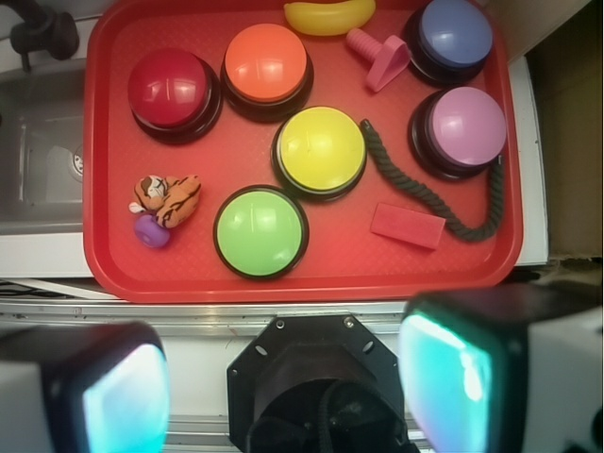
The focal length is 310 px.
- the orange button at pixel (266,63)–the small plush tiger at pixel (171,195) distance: 5.4 inches.
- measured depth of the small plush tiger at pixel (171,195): 10.4 inches.
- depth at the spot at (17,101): 12.7 inches.
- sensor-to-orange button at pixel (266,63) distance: 10.1 inches.
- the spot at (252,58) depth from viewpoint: 10.1 inches.
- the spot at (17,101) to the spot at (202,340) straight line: 13.4 inches.
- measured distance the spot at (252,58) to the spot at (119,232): 7.8 inches.
